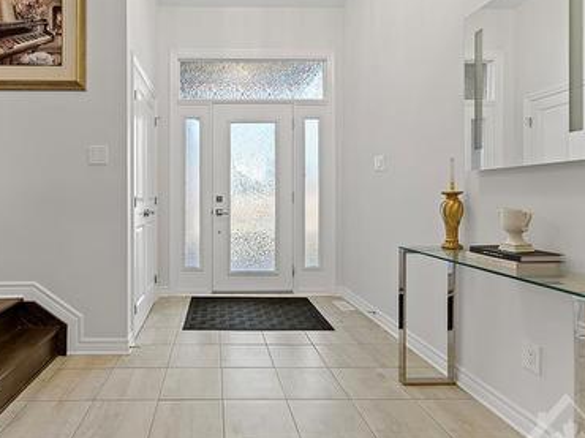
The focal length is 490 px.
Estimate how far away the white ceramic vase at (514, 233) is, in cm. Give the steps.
Opposite edges: (516, 208), (516, 252)
True size ~ 16.6 cm
Apparent size = 252 - 208 = 44 px
Distance = focal length * true size / apparent size = 490 * 16.6 / 44 = 184.9 cm
